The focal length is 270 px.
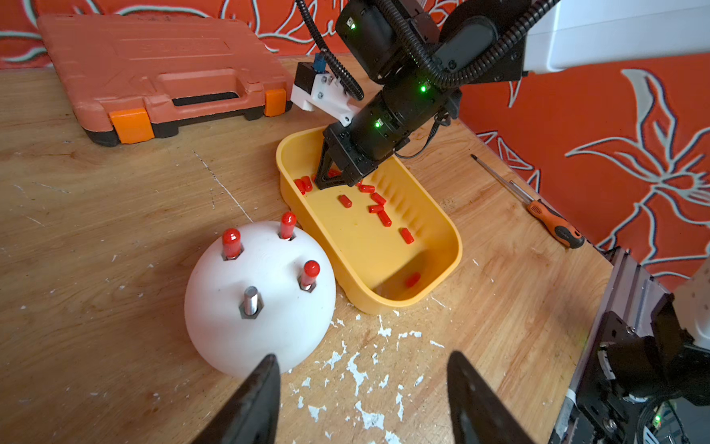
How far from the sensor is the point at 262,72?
0.409 meters

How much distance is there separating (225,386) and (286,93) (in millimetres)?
375

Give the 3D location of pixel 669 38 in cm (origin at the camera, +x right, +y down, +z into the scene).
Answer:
(19.8, -10.8, 16.0)

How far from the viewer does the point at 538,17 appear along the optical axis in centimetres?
17.9

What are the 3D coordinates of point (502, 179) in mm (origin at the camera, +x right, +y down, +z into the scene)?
(319, -86, 569)

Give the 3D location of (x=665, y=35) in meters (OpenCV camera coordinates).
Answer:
(0.196, -0.110, 0.161)

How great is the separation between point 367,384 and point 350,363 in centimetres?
2.5

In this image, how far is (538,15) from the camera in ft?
0.587

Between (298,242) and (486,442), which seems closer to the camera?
(486,442)

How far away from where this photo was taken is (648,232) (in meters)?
0.542

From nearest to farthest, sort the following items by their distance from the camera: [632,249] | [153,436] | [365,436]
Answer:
[153,436]
[365,436]
[632,249]

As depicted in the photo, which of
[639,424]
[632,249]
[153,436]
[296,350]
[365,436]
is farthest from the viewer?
[632,249]

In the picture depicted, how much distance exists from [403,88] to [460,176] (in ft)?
1.073

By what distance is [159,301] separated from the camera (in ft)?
0.861

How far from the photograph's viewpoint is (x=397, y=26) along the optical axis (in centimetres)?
21.8

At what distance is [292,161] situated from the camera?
1.198 ft

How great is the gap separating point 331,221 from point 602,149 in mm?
599

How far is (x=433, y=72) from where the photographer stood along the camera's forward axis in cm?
22.4

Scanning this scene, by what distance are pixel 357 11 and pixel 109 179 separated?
0.315 metres

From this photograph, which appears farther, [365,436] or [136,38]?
[136,38]

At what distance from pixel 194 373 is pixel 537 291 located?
47.1cm

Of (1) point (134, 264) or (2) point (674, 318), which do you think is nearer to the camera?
(1) point (134, 264)

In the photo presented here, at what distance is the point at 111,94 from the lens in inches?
11.87
